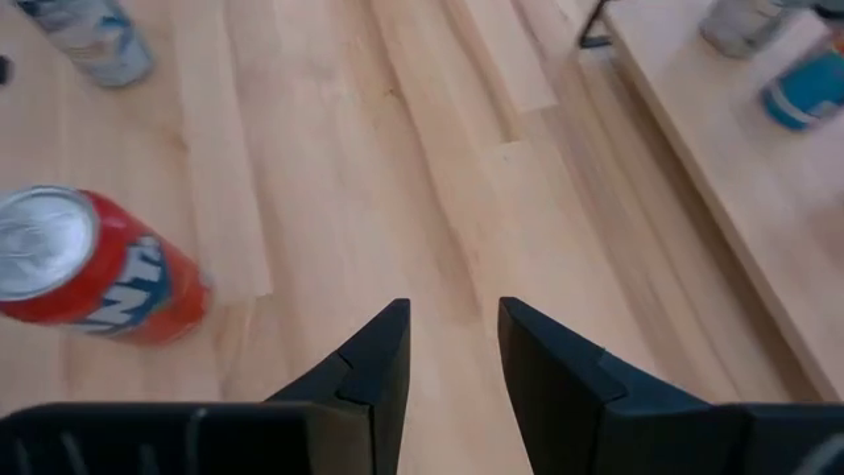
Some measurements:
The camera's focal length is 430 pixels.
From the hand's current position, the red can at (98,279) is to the left.
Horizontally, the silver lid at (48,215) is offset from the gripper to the left.
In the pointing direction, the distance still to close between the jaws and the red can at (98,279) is 7.5 cm.
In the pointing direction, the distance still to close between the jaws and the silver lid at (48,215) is 8.4 cm.
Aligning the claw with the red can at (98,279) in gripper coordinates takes 15.4 cm to the left and 2.7 cm down.
